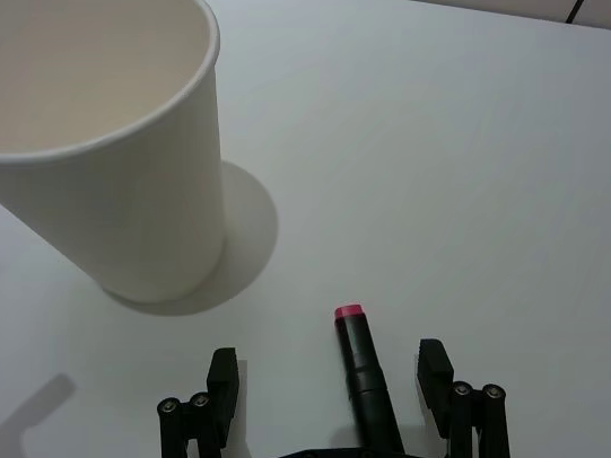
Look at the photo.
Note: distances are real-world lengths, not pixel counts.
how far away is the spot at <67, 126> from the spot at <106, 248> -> About 6.1cm
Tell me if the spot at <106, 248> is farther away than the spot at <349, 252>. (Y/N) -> N
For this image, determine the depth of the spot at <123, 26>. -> About 16.4cm
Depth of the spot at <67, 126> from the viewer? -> About 18.0cm
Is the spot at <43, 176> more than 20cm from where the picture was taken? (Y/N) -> N
